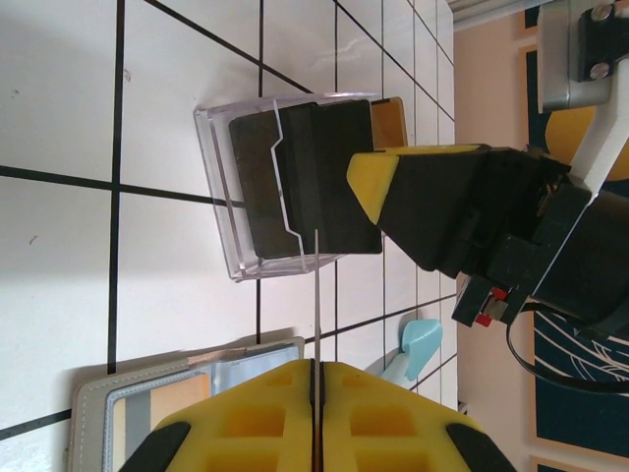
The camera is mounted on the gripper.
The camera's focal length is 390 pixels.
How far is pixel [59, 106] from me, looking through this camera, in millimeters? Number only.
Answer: 164
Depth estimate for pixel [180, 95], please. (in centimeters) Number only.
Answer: 21.4
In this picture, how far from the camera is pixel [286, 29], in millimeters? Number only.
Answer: 293
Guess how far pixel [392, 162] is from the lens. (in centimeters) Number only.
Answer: 17.9
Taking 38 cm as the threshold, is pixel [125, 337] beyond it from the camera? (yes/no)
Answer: No
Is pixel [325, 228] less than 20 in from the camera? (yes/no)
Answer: Yes
